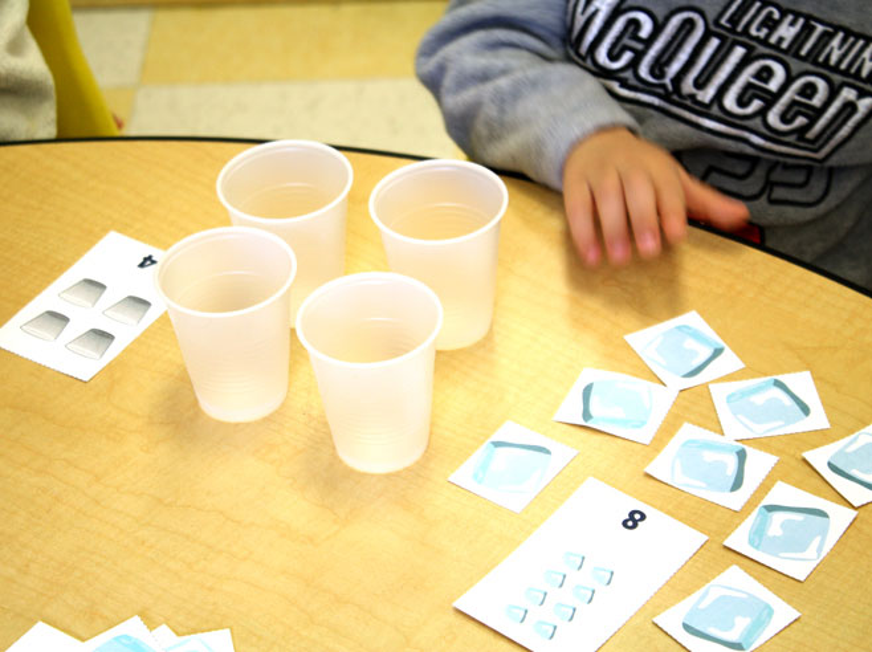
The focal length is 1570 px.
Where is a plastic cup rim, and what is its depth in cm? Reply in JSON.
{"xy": [358, 278], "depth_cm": 76.0}
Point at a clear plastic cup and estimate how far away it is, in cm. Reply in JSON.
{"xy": [374, 365], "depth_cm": 71.5}
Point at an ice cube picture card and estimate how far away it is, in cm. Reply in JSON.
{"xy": [712, 467], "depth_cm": 76.8}
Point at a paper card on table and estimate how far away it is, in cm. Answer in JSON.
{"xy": [791, 530], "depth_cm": 73.7}
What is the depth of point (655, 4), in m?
1.00
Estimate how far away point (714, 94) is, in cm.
101.5
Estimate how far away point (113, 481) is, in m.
0.77
